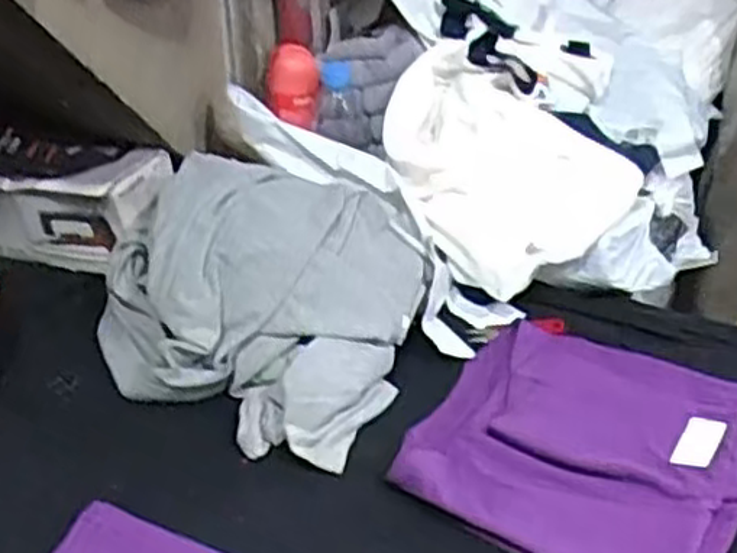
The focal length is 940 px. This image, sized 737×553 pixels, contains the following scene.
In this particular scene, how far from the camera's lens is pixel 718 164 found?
4.861 ft

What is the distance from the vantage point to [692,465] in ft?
2.631

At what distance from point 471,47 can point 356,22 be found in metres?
0.192

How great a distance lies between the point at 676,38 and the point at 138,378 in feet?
2.994

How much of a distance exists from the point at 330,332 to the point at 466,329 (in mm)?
174

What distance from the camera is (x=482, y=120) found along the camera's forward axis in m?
1.035

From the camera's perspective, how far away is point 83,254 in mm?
1094

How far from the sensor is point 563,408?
874mm

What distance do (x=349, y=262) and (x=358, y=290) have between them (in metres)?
0.029

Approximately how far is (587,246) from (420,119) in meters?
0.237

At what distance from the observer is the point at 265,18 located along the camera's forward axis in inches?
42.51

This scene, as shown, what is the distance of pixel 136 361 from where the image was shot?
0.952 meters

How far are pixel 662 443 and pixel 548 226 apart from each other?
0.263 metres

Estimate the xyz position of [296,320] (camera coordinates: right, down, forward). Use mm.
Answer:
(-69, 42, 903)

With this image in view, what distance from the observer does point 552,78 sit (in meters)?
1.108

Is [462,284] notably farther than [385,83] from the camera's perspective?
No

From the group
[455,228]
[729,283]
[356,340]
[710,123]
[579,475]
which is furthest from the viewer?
[729,283]

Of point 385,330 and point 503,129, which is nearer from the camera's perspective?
point 385,330

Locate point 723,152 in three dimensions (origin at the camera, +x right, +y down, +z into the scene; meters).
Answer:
(0.562, -0.196, 1.482)

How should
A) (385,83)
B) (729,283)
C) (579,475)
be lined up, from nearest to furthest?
1. (579,475)
2. (385,83)
3. (729,283)

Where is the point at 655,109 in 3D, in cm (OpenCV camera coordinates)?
(34.9, -20.4, 114.1)

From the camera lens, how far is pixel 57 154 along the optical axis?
1057mm

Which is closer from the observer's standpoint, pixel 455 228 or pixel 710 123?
pixel 455 228
